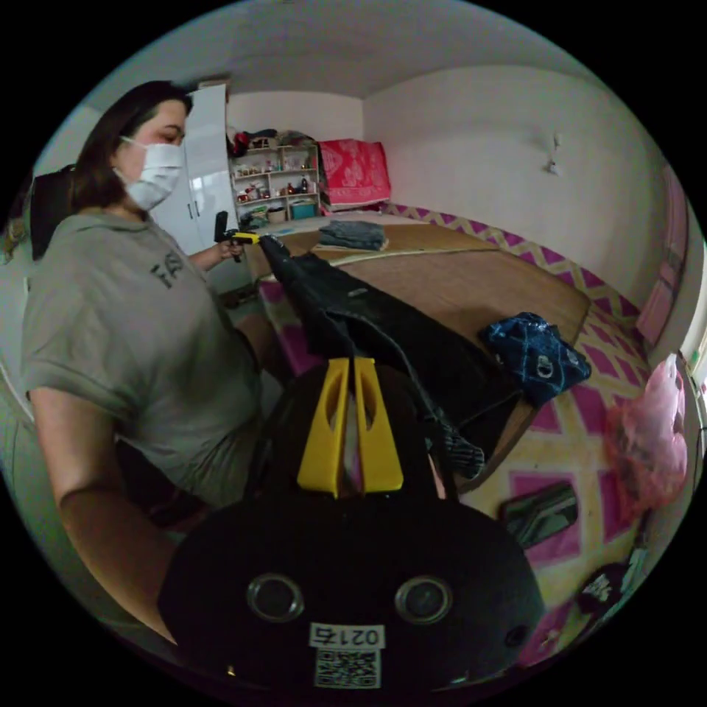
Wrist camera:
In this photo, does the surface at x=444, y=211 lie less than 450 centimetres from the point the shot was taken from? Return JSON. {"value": true}
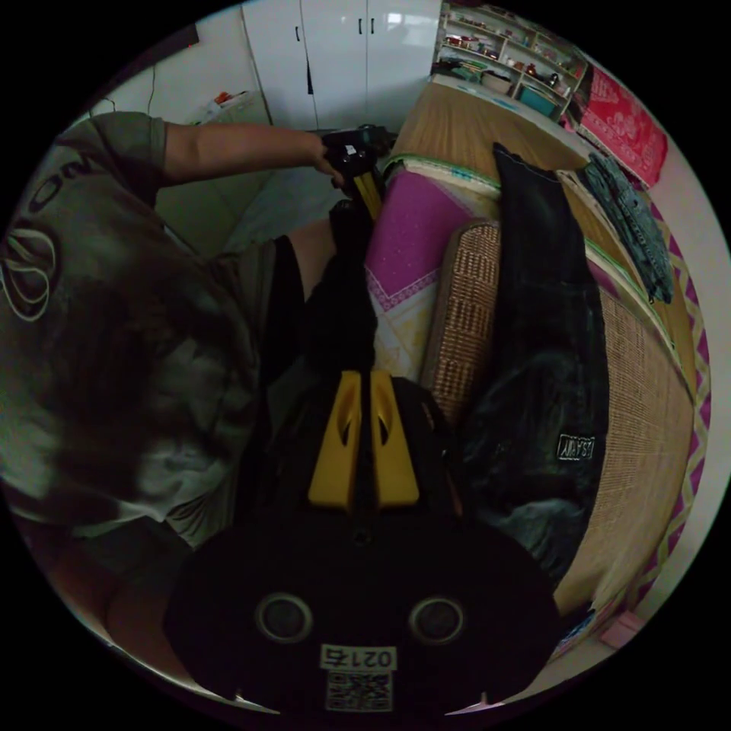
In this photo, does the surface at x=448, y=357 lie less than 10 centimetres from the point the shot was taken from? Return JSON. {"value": false}
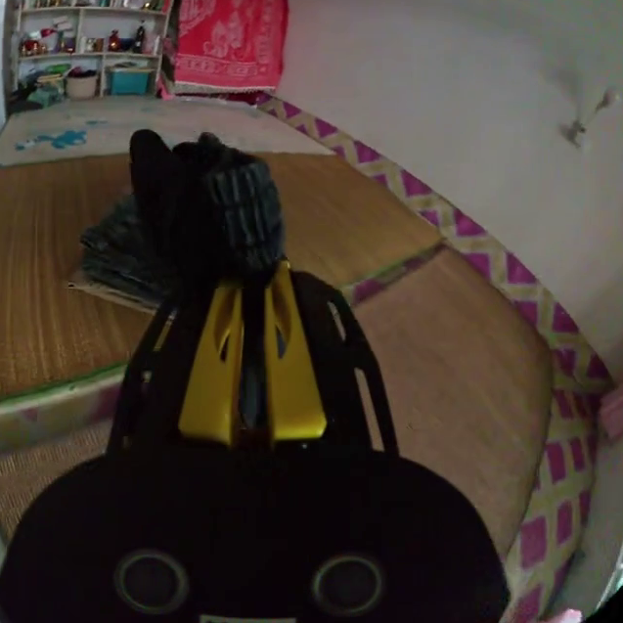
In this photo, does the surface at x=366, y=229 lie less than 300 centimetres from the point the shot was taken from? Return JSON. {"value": true}
